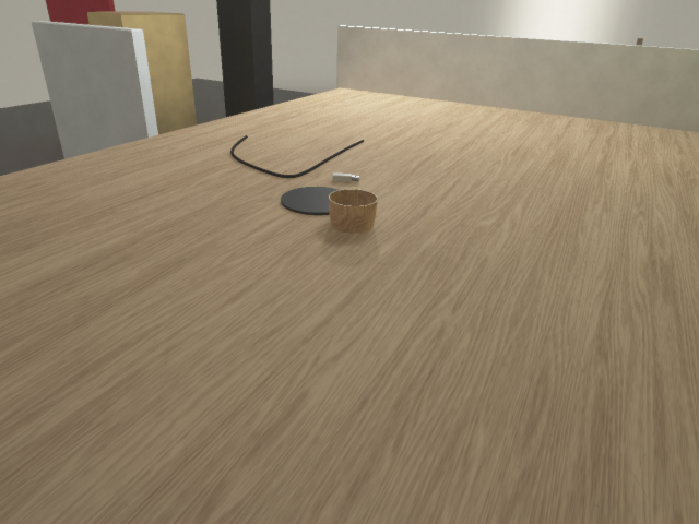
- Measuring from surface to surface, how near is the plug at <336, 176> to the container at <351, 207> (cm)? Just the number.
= 13
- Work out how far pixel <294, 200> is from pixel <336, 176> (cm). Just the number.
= 11
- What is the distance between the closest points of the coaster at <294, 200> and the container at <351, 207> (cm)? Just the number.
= 1
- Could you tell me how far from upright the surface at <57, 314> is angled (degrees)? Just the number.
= 90
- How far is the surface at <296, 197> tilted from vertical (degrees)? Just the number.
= 90
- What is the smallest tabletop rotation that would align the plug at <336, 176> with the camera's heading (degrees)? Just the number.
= 86
